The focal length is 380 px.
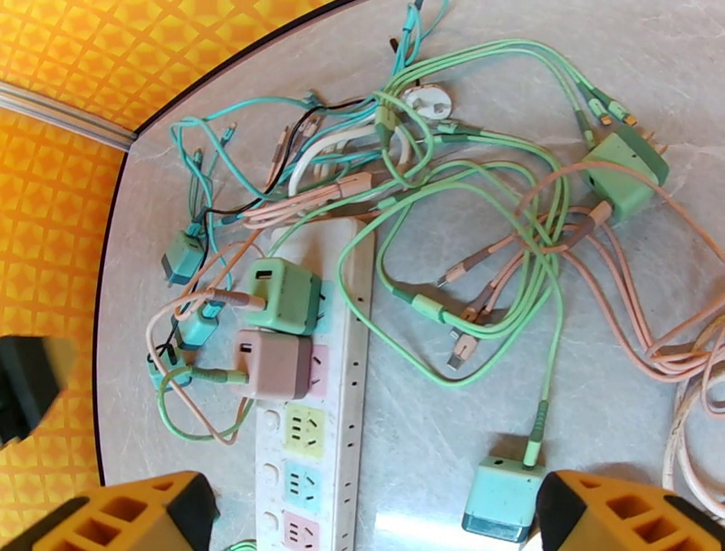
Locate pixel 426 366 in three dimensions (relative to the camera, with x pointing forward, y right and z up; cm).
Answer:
(24.2, 3.3, -4.5)

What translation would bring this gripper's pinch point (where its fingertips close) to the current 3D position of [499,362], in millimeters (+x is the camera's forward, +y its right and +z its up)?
(129, 73, 9)

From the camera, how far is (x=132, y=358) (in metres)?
0.444

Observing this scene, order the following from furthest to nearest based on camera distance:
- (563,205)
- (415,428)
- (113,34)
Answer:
(113,34) > (415,428) > (563,205)

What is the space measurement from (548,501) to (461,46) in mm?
317

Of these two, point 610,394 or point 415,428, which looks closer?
point 610,394

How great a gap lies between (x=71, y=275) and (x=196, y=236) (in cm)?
39.4

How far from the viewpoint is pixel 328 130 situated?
309 millimetres

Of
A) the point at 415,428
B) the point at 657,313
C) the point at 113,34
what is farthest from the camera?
the point at 113,34

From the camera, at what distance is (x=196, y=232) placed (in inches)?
14.82

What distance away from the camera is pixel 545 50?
222 millimetres

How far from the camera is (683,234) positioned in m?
0.168

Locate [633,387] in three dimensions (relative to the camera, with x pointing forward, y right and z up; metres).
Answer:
(0.175, 0.149, -0.053)

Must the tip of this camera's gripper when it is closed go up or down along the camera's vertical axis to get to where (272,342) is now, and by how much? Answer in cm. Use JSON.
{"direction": "up", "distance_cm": 2.1}

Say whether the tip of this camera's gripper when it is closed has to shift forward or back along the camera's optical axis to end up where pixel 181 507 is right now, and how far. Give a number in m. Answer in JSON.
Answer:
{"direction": "back", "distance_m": 0.019}

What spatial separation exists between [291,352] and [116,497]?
6.70 inches

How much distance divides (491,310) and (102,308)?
622mm

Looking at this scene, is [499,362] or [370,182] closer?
[499,362]

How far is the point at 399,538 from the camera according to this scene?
9.09 inches

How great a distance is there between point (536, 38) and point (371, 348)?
27.6 cm

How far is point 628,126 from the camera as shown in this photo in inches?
6.64

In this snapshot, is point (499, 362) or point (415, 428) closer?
point (499, 362)

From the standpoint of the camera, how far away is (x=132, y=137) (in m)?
0.598

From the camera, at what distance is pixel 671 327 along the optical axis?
0.550 feet

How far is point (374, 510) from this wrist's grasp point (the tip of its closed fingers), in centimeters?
18.6

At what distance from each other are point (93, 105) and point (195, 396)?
585mm

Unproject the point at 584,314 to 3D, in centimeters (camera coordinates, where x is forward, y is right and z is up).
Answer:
(19.7, 12.1, -1.1)
